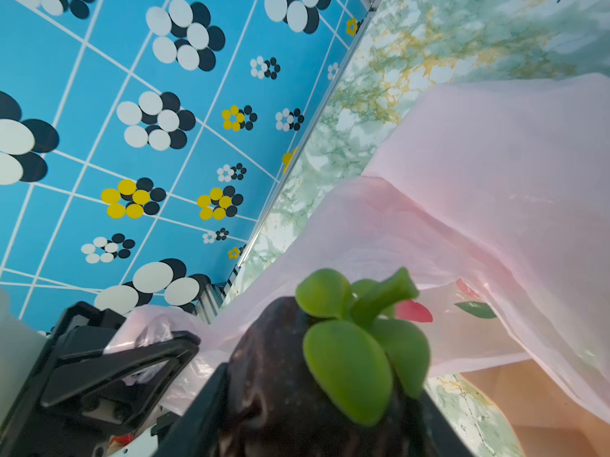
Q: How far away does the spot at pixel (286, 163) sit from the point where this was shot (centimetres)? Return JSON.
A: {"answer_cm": 66.9}
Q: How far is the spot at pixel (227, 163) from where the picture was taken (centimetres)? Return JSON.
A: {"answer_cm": 58.8}
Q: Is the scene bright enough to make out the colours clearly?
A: Yes, the scene is well lit and the colours are clear.
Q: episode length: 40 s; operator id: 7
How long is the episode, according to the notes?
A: 40 seconds
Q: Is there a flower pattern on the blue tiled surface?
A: Yes, it has a pattern of flowers on it.
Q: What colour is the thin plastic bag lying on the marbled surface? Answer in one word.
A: Pink
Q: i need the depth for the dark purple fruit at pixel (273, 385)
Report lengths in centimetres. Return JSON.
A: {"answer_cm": 6.8}
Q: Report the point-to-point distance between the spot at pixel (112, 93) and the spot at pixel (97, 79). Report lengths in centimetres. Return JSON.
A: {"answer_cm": 2.4}
